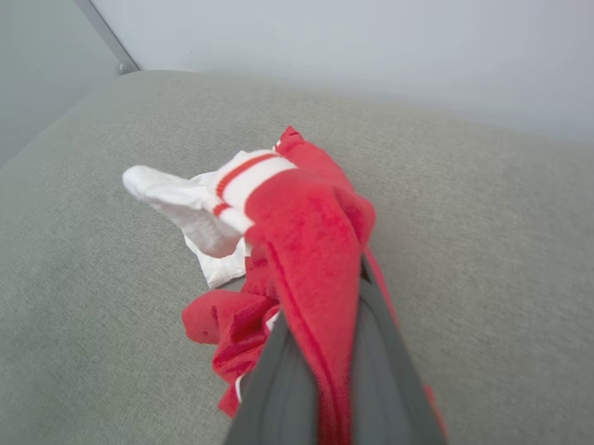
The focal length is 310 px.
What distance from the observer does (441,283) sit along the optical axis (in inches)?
8.73

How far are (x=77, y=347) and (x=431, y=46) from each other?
1.838ft

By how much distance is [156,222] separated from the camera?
0.33 meters

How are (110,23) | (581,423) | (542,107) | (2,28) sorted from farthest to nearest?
(110,23)
(2,28)
(542,107)
(581,423)

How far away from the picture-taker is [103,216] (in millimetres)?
357

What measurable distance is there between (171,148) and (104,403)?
0.28 metres

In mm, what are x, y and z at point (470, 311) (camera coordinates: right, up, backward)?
(125, -65, -206)

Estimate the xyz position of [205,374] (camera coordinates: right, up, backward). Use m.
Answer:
(-0.069, -0.115, -0.235)

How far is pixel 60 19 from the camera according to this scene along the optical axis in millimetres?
743

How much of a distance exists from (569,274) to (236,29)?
662 mm

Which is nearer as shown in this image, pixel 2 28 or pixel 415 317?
pixel 415 317

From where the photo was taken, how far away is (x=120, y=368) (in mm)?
259

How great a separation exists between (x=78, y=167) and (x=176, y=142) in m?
0.14

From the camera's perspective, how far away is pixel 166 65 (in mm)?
828

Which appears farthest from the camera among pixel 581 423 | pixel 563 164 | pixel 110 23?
pixel 110 23

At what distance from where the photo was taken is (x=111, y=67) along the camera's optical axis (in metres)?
0.87

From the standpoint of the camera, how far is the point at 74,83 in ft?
2.69

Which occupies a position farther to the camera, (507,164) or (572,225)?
(507,164)

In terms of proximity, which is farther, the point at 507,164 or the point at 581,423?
the point at 507,164

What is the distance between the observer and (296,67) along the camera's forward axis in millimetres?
590

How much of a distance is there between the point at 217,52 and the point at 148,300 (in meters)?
0.60

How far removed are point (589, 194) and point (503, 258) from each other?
0.11m

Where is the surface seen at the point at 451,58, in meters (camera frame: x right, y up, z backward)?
(0.229, 0.246, -0.420)
